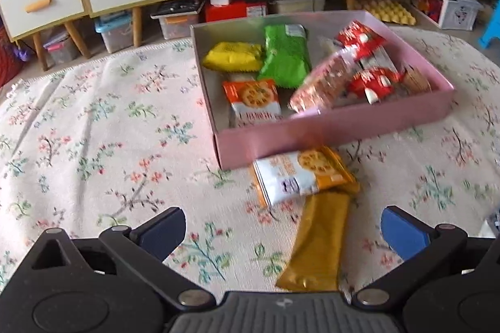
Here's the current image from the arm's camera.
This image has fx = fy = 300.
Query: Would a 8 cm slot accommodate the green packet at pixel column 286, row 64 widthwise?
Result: Yes.
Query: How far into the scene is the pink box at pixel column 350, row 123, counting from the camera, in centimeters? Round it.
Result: 26 cm.
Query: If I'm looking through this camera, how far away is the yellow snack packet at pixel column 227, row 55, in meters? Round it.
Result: 0.30 m.
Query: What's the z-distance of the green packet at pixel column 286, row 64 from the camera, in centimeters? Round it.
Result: 30 cm.
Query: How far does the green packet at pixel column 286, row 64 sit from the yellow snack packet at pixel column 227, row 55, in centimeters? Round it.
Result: 6 cm.
